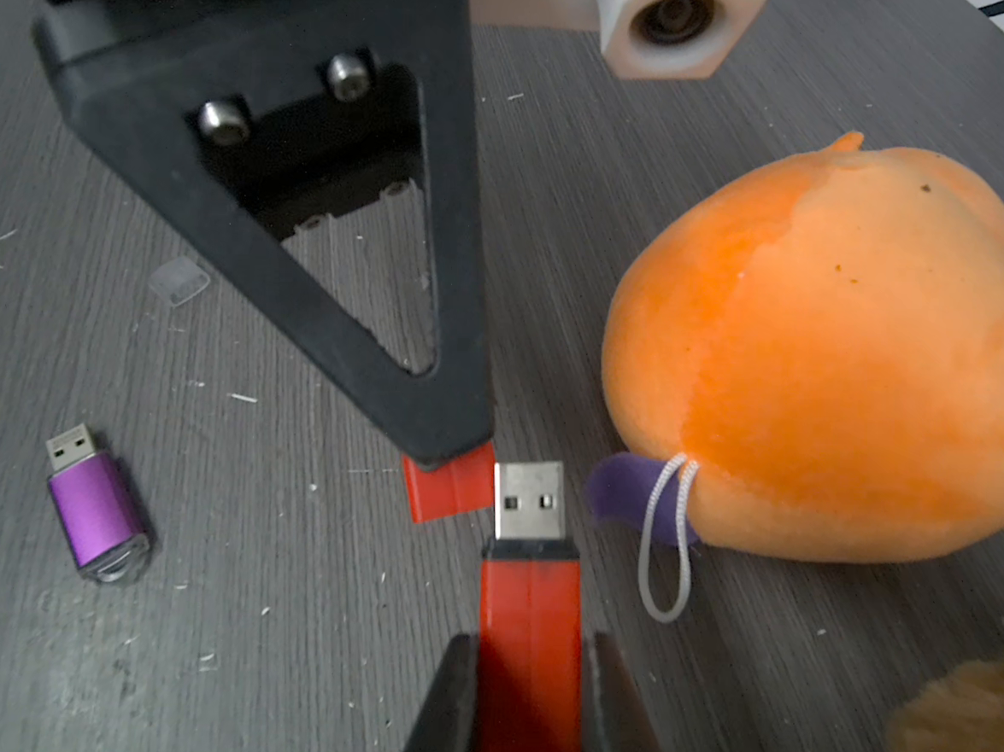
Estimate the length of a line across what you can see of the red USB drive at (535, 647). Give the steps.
Real span ≈ 1.6 cm
Endpoints: (480, 647), (580, 647)
Span in pixels = 580 − 480 = 100 px
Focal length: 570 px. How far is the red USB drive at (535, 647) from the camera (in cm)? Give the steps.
Distance from the camera = focal length × real span ÷ span in pixels = 570 × 1.6 ÷ 100 = 9.1 cm
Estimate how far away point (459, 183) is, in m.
0.10
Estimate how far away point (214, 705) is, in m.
0.15
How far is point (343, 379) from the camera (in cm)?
9.8
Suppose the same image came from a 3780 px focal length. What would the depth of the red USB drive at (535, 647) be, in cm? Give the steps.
Distance from the camera = focal length × real span ÷ span in pixels = 3780 × 1.6 ÷ 100 = 60.5 cm
